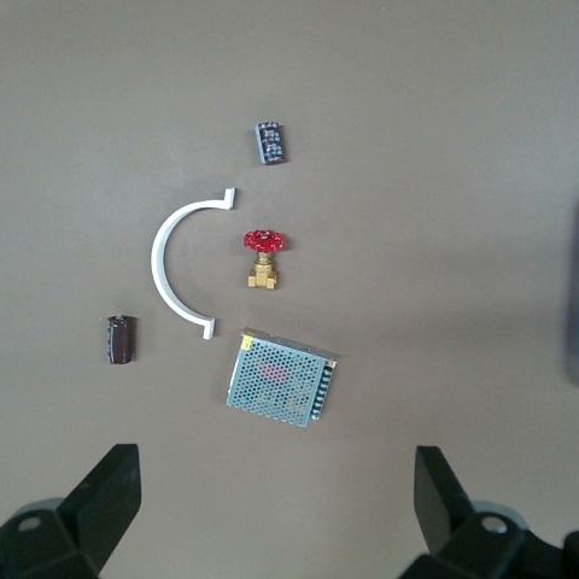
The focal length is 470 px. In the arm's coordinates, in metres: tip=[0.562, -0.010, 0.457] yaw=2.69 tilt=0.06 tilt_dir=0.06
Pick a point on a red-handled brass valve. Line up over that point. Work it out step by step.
Red-handled brass valve: pixel (267, 241)
Going straight down, the gripper lands at: (318, 299)
Error right in the picture: about -0.060 m
Error up in the picture: about 0.078 m
Picture right, in the arm's axes = (cos(yaw), sin(yaw)) = (cos(2.69), sin(2.69)) = (-0.900, 0.436)
Picture up, in the arm's axes = (-sin(yaw), cos(yaw)) = (-0.436, -0.900)
Move = error right * picture right + error up * picture up = -0.060 * (-0.900, 0.436) + 0.078 * (-0.436, -0.900) = (0.020, -0.096) m
Goal = tip + move = (0.562, -0.010) + (0.020, -0.096) = (0.582, -0.106) m
Length of the move = sqrt(0.020^2 + (-0.096)^2) = 0.098 m
Lined up to begin with (within 0.02 m)? 0.098 >= 0.02, so no
